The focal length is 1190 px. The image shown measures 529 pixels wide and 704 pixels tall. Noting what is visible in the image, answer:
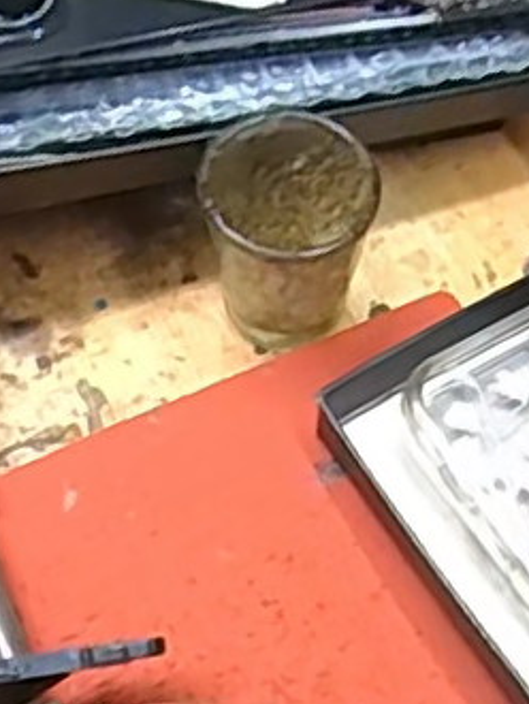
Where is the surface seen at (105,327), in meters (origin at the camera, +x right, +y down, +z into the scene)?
(-0.037, -0.005, 0.288)

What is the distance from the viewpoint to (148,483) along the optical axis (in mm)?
264

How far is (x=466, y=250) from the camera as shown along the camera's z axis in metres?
0.30

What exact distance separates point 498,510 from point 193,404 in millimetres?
73

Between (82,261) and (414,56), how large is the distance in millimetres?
93

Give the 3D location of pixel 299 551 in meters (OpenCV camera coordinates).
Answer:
(0.008, 0.043, 0.256)

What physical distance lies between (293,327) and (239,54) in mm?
61

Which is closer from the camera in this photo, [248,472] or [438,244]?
[248,472]

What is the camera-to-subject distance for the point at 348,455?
26.2cm

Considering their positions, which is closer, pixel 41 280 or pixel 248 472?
pixel 248 472

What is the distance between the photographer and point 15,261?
11.66 inches

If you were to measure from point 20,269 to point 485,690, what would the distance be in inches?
5.80

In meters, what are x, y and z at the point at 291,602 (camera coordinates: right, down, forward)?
(0.006, 0.053, 0.251)

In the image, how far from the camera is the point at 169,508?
0.26 metres

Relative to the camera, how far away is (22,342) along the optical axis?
0.29 metres

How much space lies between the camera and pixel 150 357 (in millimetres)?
285

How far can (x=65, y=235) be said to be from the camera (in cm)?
29.8

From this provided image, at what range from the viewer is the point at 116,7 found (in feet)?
0.85

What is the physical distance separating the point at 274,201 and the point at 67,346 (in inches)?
2.34
